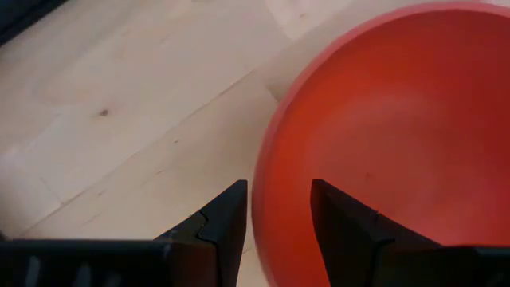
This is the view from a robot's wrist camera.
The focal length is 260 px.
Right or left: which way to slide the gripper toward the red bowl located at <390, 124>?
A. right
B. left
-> A. right
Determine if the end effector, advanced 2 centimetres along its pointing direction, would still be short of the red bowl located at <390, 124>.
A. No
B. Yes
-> B. Yes
